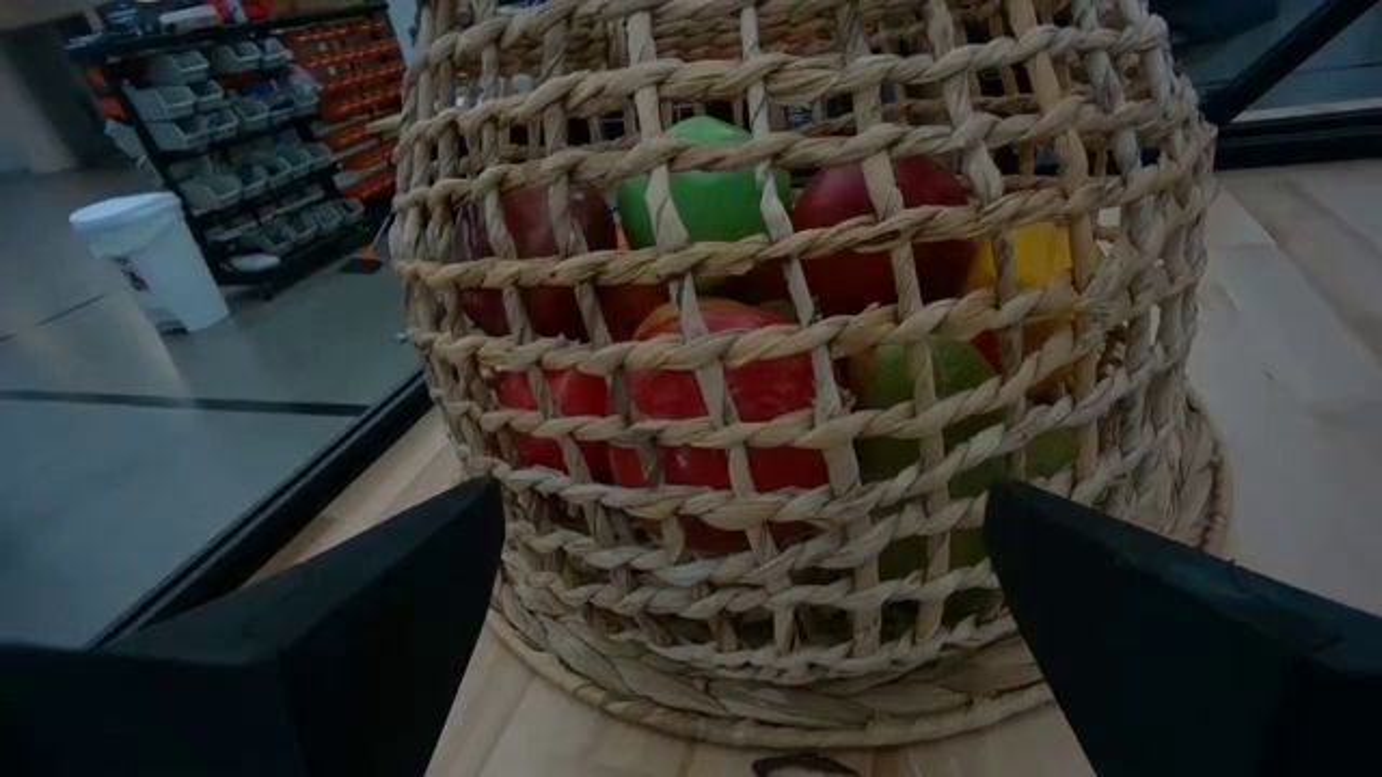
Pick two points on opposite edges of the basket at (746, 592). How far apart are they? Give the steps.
Physical size: about 25.0 cm
Edges: (426, 374), (1184, 374)
Size in pixels = 1184 - 426 = 758 px
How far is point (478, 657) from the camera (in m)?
0.291
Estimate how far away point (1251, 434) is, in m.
0.315
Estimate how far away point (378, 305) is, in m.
3.656
